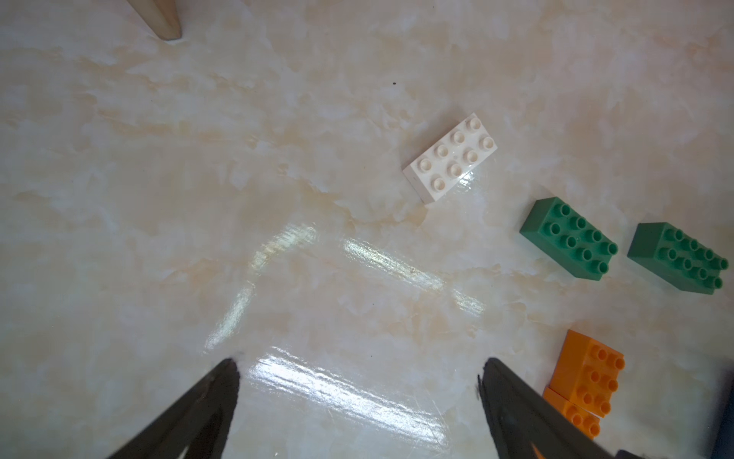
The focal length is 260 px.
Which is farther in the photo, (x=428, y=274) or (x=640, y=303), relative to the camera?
(x=640, y=303)

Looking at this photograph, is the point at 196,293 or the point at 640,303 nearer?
the point at 196,293

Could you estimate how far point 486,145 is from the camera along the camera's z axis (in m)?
0.190

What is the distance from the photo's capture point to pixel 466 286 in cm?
20.4

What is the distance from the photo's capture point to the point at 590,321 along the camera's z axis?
21.7 cm

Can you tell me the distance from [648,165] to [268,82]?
0.336 metres

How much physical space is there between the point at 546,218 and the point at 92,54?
34.4 cm

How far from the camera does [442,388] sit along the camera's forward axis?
0.648 feet

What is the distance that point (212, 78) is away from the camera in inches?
7.33

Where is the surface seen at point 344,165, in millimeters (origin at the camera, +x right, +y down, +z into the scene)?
(-14, -42, 196)

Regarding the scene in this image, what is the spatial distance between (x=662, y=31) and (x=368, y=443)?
428mm

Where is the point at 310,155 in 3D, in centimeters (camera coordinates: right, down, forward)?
(-3.9, -4.9, 19.3)

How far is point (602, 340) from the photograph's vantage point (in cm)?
21.8

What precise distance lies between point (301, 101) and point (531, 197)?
0.200 metres

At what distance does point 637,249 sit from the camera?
0.220m

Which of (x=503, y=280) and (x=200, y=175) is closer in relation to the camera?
(x=200, y=175)

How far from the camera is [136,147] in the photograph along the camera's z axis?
177 mm
